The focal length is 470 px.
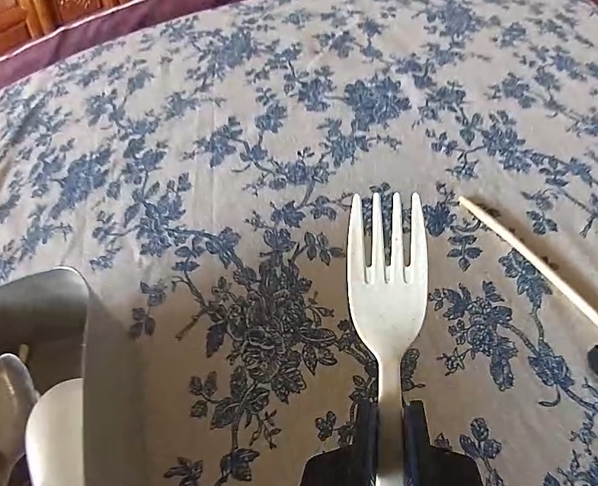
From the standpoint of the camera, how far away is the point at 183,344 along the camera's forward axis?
229mm

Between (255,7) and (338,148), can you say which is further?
(255,7)

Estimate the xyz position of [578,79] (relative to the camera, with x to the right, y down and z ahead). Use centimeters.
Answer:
(23.6, -15.3, 34.2)

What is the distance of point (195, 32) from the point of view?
0.484 meters

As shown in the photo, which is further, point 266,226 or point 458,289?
point 266,226

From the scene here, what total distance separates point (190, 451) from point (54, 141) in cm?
32.3

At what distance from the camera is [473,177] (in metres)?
0.274

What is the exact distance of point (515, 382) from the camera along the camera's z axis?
0.187 meters

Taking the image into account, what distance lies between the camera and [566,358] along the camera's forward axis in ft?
0.622

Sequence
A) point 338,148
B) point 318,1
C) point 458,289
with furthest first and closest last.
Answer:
point 318,1
point 338,148
point 458,289

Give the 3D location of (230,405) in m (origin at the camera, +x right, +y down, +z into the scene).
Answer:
(-0.033, 0.073, 0.204)

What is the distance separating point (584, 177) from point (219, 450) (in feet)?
0.887

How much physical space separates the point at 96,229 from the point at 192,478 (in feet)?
0.591

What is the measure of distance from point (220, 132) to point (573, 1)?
48.2 cm

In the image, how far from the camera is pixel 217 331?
9.07 inches

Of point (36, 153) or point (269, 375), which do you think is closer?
point (269, 375)

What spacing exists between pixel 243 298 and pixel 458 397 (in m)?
0.118

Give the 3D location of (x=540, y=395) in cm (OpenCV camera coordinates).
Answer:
(10.7, 6.8, 18.1)

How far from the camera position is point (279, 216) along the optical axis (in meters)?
0.274

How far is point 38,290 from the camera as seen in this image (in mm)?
208

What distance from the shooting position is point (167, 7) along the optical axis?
880mm

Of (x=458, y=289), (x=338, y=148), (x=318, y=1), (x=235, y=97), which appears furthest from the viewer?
(x=318, y=1)

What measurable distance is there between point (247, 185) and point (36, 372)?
0.561 feet
